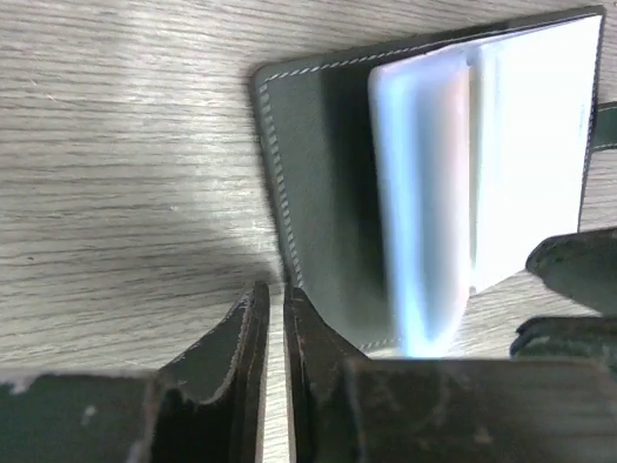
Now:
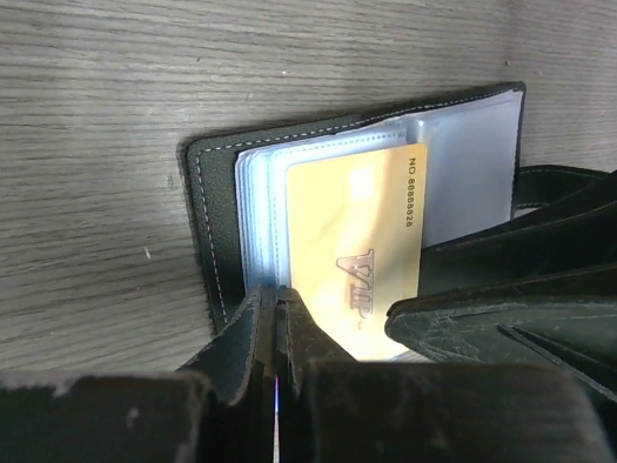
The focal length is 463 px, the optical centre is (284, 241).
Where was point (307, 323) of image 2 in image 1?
on the gripper
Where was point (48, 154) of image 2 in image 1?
[189, 28]
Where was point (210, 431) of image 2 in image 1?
on the gripper
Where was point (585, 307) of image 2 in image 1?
out of view
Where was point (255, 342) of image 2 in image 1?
on the gripper
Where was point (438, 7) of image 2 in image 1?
out of view
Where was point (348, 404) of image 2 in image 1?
on the gripper
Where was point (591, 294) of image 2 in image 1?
moved
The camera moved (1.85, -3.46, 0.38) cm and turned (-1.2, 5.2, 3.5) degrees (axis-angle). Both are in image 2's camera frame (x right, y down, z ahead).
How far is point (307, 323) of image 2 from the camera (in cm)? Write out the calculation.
In image 1: it moves with the camera, so can't triangulate
Estimated depth ≈ 10.8 cm
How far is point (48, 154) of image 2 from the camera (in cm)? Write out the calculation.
In image 1: (189, 28)
Lens distortion: small
Corrected for the turn = (189, 28) rotated by (1.2, -5.2, -3.5) degrees = (129, 18)
Parallax in y = 18 - 154 = -136 px
Pixels from centre = 18 - 241 = -223 px
Depth = (focal length * move down - pixels from centre * move ahead) / parallax = (463 * (-3.46) - (-223) * 0.38) / (-136) = (-1601.98 - (-84.74)) / (-136) = -1517.24 / (-136) = 11.2 cm
